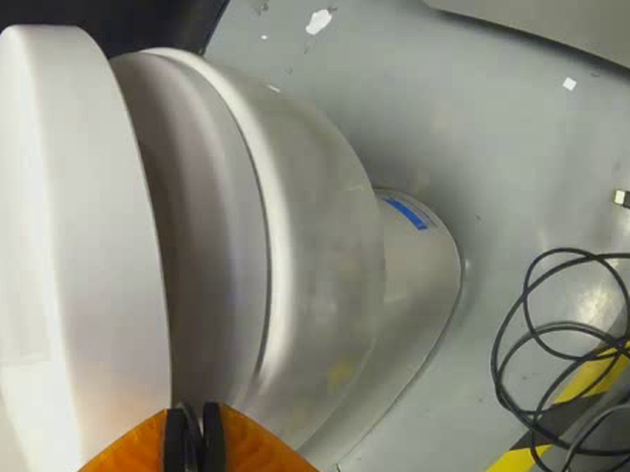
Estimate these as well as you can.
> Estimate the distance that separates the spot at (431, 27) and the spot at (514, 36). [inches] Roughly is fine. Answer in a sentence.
My estimate is 3 inches.
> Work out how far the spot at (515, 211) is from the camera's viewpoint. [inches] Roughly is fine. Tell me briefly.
13 inches or so.
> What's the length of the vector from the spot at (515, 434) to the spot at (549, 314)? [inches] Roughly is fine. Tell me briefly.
roughly 4 inches
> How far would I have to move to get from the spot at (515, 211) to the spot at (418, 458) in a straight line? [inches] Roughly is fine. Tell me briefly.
Somewhere around 10 inches.
